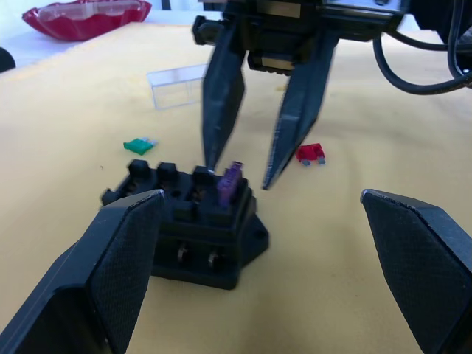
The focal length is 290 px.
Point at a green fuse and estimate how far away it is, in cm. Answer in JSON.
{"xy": [139, 144], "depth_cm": 22.6}
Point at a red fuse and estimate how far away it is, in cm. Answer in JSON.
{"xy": [310, 153], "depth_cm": 20.2}
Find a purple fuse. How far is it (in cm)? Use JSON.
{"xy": [232, 181], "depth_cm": 13.3}
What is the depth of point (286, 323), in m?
0.12
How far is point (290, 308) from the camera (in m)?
0.12
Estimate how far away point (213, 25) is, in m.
0.17
